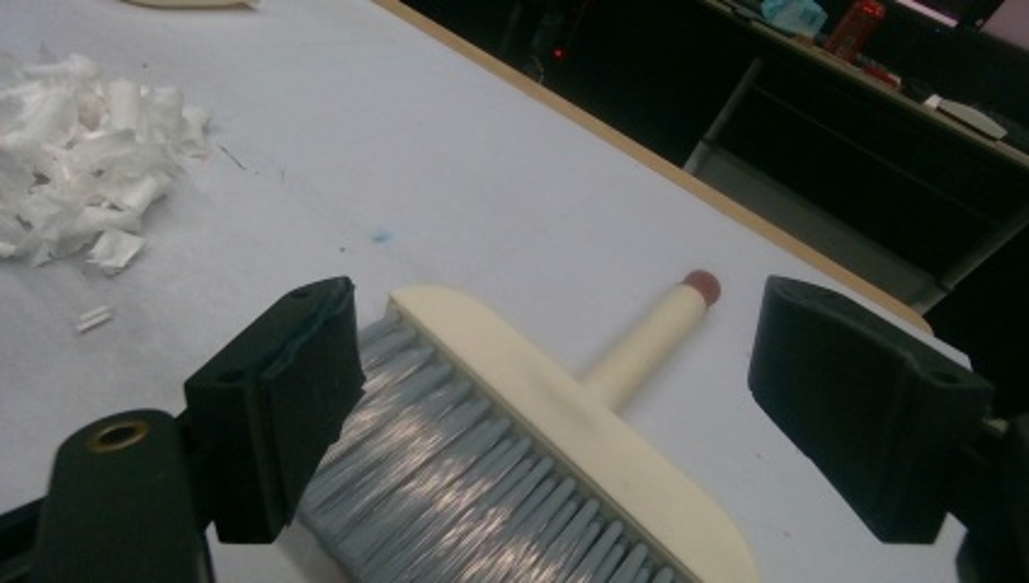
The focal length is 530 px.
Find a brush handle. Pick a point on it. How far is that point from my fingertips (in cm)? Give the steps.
Where the fingertips would meet: pixel (555, 322), depth ≈ 11.2 cm
Brush handle: pixel (637, 355), depth ≈ 25.6 cm
Forward = object depth − fingertip depth = 25.6 − 11.2 = 14.4 cm
Right of the fingertips ≈ 5.1 cm
Down from the fingertips ≈ 2.5 cm
Distance = √(forward² + right² + down²) = √(14.4² + 5.1² + 2.5²) = 15.5 cm
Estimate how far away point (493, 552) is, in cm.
14.7
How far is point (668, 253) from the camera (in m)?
0.350
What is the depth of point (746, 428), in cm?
24.8
